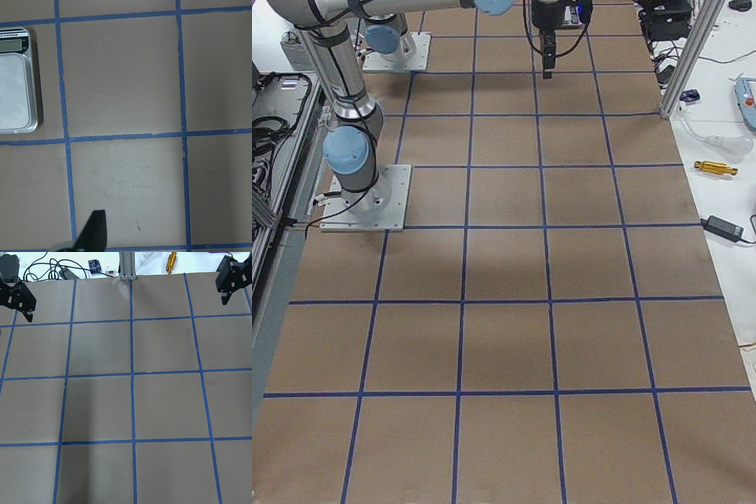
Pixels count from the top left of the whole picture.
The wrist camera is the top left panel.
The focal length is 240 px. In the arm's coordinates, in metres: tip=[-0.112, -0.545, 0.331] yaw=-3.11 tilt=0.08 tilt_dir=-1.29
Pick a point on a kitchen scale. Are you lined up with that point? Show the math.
Kitchen scale: at (11, 84)
Where the gripper would land: (170, 149)
Error right in the picture: about -0.299 m
Error up in the picture: about 0.135 m
Picture right, in the arm's axes = (cos(yaw), sin(yaw)) = (cos(-3.11), sin(-3.11)) = (-1.000, -0.032)
Picture up, in the arm's axes = (-sin(yaw), cos(yaw)) = (0.032, -1.000)
Move = error right * picture right + error up * picture up = -0.299 * (-1.000, -0.032) + 0.135 * (0.032, -1.000) = (0.303, -0.125) m
Goal = tip + move = (-0.112, -0.545) + (0.303, -0.125) = (0.191, -0.670) m
Length of the move = sqrt(0.303^2 + (-0.125)^2) = 0.328 m
Lined up (within 0.02 m)? 0.328 >= 0.02, so no
